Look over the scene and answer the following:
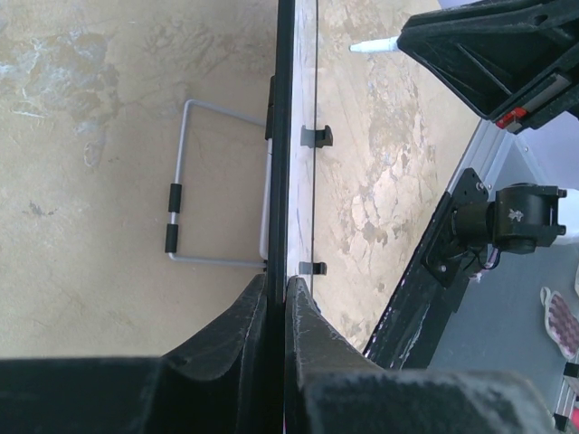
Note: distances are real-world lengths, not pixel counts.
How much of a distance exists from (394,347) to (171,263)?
1.046 feet

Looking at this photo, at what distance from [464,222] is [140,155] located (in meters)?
0.448

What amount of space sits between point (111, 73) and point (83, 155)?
0.252ft

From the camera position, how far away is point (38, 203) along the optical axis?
303 millimetres

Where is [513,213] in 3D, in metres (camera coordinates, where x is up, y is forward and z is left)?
(0.004, 0.486, -0.287)

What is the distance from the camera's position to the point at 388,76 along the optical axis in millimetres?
548

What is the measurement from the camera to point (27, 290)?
29.5 cm

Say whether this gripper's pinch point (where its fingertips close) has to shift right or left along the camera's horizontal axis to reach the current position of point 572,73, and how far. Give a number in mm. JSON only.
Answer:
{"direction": "right", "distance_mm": 162}

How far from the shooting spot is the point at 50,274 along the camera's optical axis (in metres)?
0.304

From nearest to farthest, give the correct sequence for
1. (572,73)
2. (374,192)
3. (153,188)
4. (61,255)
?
(572,73), (61,255), (153,188), (374,192)

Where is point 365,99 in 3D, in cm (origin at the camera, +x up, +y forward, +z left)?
(15.6, 51.7, -10.2)

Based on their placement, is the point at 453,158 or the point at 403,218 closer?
the point at 403,218

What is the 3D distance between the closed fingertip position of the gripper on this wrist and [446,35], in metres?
0.190

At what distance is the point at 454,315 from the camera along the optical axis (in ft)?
1.923

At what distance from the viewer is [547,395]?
2.442ft

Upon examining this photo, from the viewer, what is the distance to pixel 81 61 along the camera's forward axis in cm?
32.7

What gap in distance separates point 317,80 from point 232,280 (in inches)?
10.31

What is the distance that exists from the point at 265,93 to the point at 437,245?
1.100ft

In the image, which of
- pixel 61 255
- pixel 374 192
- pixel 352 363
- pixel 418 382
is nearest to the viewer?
pixel 418 382

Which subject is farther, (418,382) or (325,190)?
(325,190)

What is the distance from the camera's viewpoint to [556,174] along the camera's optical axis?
2.529 feet

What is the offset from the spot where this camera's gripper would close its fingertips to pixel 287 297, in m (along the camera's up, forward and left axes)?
(0.001, -0.031, -0.003)

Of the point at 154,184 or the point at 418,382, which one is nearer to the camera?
the point at 418,382

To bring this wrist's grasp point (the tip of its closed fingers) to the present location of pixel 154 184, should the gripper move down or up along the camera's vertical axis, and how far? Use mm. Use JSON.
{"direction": "up", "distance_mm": 55}

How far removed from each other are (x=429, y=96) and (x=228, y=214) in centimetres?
39.4

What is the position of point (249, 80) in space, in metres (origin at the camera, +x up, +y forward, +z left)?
(0.146, 0.418, 0.043)

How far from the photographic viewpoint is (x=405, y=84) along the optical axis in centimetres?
56.8
